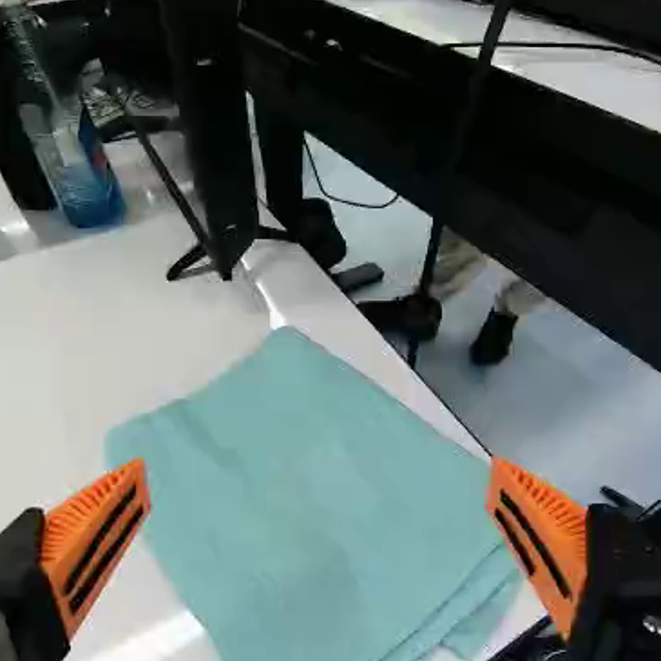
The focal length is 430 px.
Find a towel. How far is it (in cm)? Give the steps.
Position in the image: (321, 531)
Edges: (188, 607), (455, 445)
Size in the image = √((455 − 188)² + (607 − 445)²) = 312 px
Physical size ≈ 21.2 cm
Distance = focal length × physical size ÷ size in the image = 430 × 21.2 ÷ 312 = 29.2 cm
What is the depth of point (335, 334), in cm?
41.1
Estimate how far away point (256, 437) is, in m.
0.336
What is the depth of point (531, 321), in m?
1.496
